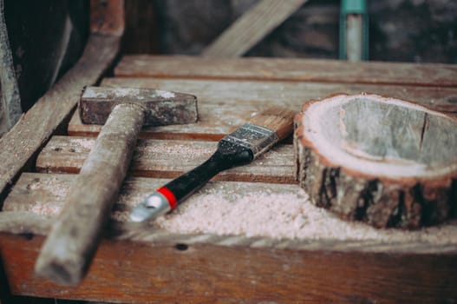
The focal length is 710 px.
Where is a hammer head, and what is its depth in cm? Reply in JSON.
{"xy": [144, 97], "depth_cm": 72.4}
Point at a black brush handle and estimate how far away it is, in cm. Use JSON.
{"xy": [191, 181], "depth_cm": 61.4}
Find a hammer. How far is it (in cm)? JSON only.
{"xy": [104, 172], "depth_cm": 59.8}
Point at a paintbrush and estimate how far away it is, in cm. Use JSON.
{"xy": [220, 161], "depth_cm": 64.8}
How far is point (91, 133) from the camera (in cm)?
73.7
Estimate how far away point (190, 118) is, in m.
0.749
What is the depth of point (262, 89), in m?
0.844
